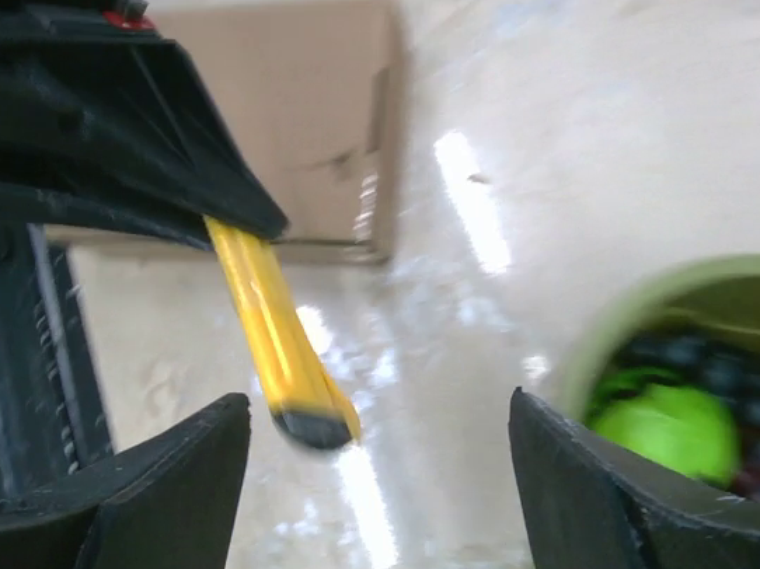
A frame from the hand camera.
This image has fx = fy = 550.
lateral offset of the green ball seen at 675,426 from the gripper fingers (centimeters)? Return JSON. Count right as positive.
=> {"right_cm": 14.6}
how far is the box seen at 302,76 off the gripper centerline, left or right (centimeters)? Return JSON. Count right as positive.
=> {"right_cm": -5.6}
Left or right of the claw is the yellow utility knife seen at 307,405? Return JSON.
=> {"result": "left"}
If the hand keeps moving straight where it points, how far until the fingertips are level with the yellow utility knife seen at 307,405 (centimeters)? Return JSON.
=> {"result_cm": 1.9}
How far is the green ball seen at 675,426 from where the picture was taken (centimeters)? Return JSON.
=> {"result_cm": 27.0}
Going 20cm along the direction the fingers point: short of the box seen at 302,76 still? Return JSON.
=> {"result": true}
